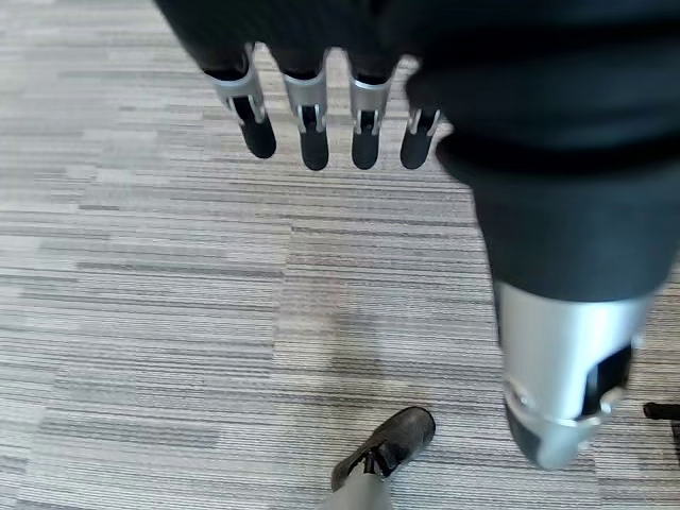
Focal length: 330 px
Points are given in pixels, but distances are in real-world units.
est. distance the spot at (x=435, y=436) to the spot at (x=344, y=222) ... 0.426 m
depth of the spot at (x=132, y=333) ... 0.627 m
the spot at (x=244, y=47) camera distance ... 0.089 m
